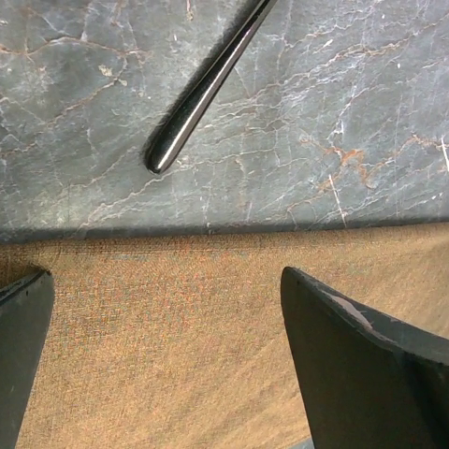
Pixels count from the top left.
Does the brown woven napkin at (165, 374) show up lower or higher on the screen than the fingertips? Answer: lower
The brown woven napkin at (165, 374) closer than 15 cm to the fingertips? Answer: yes
